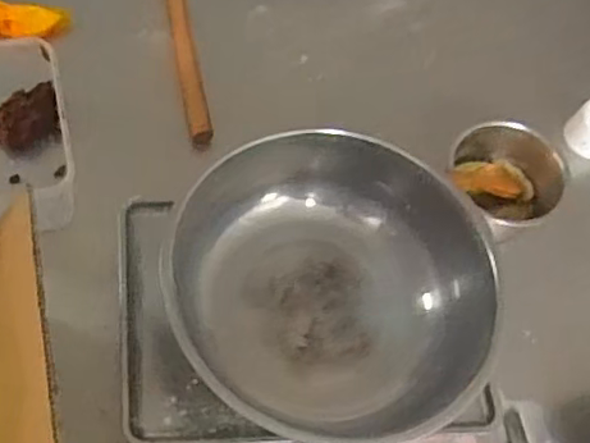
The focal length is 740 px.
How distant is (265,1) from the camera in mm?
973

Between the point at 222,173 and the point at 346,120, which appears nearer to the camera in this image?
the point at 222,173

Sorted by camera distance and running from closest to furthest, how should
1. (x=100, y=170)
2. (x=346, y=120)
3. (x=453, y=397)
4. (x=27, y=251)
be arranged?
1. (x=27, y=251)
2. (x=453, y=397)
3. (x=100, y=170)
4. (x=346, y=120)

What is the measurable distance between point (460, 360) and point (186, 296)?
0.24m

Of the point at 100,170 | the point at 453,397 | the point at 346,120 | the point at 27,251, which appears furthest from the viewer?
the point at 346,120

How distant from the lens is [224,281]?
2.280 feet

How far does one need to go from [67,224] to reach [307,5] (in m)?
0.43

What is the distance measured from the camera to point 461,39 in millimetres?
1092

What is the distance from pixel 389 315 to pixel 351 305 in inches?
1.44

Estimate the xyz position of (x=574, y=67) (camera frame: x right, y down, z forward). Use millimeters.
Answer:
(376, -211, 1077)

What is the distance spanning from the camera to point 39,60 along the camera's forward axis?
88.5 cm

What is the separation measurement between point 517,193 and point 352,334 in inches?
12.90

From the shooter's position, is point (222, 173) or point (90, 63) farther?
point (90, 63)

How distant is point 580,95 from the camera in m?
1.04

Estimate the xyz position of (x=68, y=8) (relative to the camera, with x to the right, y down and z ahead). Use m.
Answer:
(-0.291, -0.275, 0.918)

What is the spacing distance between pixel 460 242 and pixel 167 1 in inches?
20.18

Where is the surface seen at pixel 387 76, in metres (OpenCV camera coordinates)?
(0.120, -0.194, 1.015)

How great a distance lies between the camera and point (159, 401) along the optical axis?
2.149 feet

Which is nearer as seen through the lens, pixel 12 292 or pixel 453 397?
pixel 12 292

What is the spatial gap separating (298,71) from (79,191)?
0.34 metres

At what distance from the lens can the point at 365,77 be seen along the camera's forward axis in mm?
1004

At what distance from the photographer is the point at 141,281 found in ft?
2.27

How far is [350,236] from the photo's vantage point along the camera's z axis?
0.72 meters
